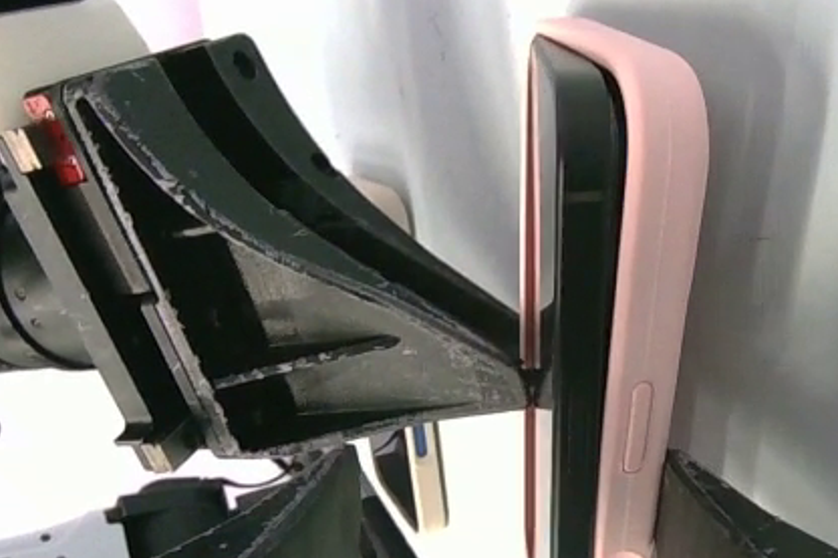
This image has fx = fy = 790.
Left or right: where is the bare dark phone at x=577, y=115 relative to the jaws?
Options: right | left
right
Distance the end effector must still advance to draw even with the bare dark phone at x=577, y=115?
1.6 cm
